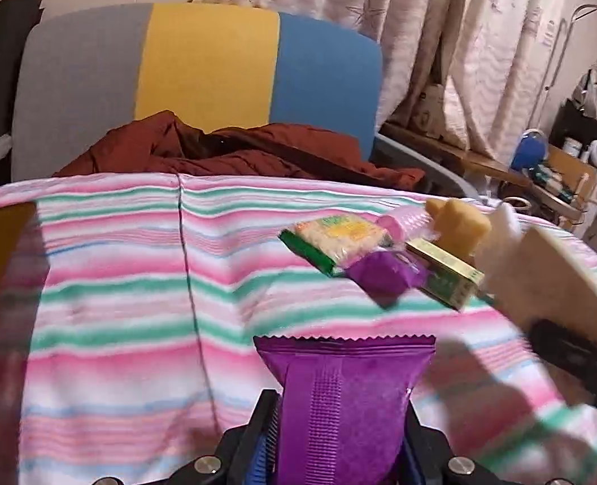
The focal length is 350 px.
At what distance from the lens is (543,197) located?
5.101 feet

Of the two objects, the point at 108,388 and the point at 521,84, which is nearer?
the point at 108,388

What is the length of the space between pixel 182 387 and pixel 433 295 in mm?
215

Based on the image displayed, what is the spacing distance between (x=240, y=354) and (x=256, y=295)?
2.18 inches

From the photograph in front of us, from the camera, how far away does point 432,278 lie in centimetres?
27.6

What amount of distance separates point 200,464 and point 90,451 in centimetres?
8.5

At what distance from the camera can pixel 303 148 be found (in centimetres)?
61.1

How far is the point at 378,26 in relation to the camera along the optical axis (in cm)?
108.7

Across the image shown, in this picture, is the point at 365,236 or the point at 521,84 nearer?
the point at 365,236

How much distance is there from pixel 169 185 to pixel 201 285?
0.198 metres

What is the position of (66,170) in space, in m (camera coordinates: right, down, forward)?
(-0.378, -0.134, 0.468)

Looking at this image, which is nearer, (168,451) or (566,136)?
(168,451)

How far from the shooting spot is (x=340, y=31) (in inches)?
39.11

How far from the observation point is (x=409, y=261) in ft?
0.848

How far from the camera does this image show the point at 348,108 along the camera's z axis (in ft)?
3.457

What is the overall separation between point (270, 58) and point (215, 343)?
938 mm

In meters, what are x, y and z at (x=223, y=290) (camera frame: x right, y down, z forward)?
(-0.053, 0.033, 0.238)

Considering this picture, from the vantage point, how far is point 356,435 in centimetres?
8.2

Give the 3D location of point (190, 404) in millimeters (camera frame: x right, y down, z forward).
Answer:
(-52, 73, 143)

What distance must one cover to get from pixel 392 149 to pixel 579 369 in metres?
1.038

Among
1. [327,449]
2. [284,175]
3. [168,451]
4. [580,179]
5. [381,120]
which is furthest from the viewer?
[580,179]

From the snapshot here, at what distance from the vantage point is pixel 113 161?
483 mm

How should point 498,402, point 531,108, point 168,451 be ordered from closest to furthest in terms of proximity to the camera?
1. point 168,451
2. point 498,402
3. point 531,108
